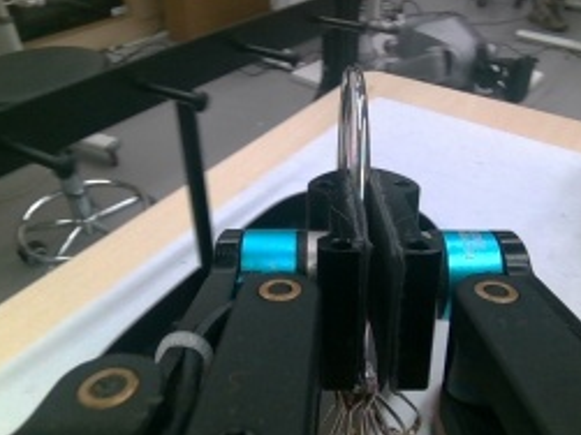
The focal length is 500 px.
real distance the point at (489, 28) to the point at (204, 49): 2.793 meters
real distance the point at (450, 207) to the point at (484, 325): 0.401 meters
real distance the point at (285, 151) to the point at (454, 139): 0.186 meters
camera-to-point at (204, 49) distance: 0.257 meters
